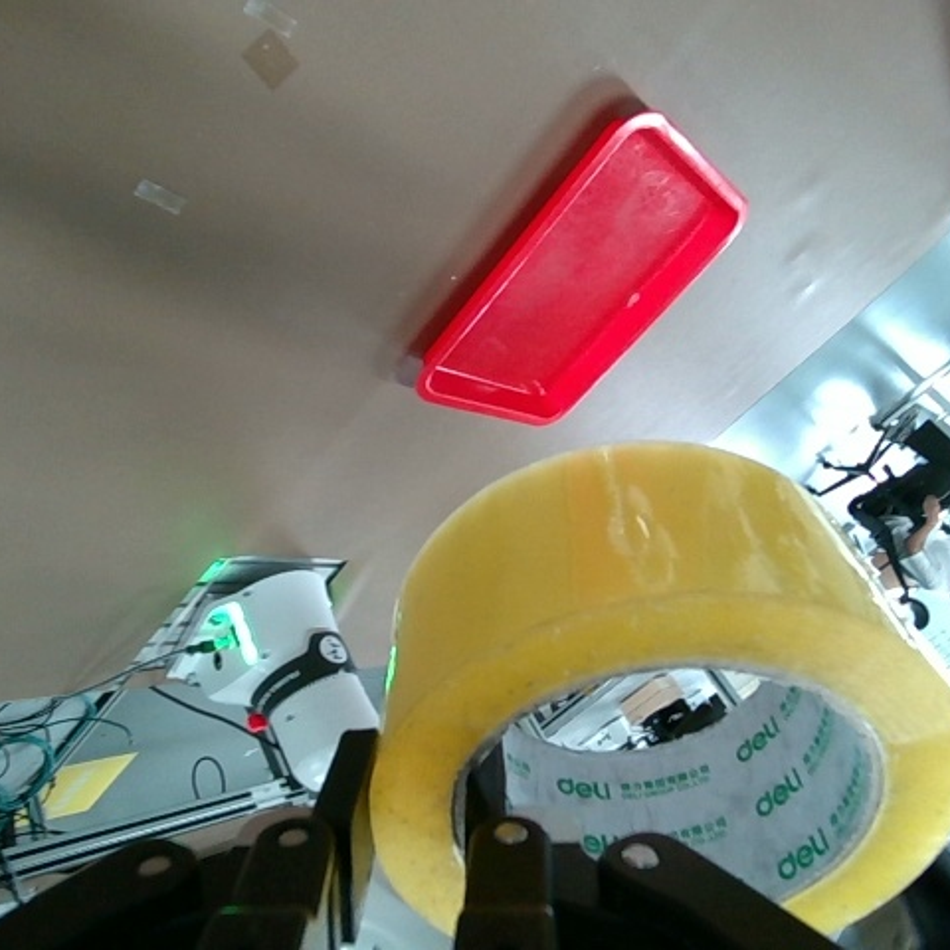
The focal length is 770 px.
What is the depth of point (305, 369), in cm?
70.1
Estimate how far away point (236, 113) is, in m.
0.483
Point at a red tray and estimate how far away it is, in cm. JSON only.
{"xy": [644, 212], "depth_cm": 76.5}
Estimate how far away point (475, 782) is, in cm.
13.5
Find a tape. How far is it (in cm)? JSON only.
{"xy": [598, 565], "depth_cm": 12.4}
